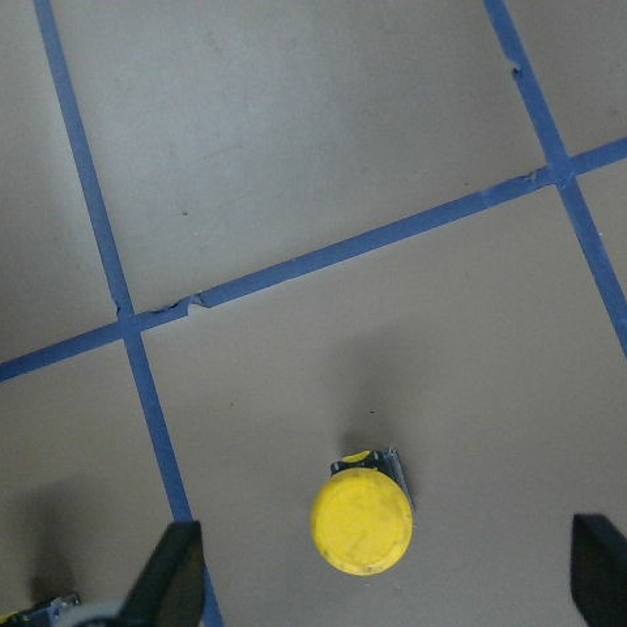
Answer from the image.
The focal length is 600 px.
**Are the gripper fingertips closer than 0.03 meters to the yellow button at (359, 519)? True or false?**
false

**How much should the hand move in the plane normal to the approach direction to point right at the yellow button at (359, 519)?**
0.004 meters to the left / 0.025 meters down

